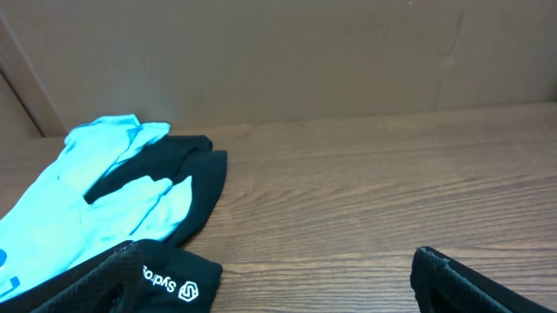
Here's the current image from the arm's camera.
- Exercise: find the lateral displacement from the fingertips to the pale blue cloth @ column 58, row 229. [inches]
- 10.4 inches to the left
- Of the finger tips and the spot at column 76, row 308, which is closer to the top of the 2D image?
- the finger tips
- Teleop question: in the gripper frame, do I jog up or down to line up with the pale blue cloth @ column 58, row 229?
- down
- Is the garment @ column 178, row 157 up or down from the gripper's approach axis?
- down
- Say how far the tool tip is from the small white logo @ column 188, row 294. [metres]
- around 0.199 metres
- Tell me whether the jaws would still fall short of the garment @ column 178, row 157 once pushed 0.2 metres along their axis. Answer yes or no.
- yes
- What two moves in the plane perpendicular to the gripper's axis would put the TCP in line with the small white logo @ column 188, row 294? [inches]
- 3.2 inches to the left, then 5.9 inches down
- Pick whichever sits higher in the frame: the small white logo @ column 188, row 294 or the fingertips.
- the fingertips
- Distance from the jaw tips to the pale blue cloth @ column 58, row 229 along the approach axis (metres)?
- around 0.192 metres
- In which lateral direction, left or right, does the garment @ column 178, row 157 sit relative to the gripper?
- left
